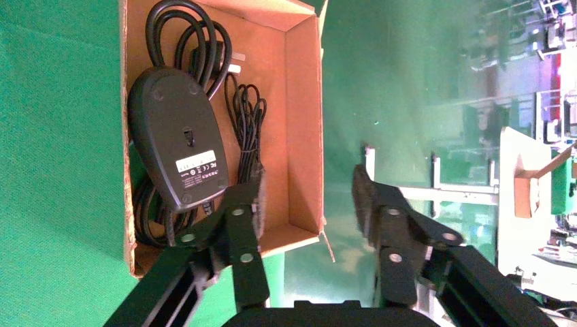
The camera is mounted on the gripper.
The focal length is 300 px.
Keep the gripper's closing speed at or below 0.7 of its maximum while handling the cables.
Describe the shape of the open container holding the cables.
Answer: rectangular
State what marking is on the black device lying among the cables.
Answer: a white label with printing
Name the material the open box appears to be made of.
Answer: cardboard
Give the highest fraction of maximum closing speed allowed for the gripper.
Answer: 0.7
What's the depth of the spot at [303, 122] in this frame? Report lengths in inches. Number only.
Answer: 13.4
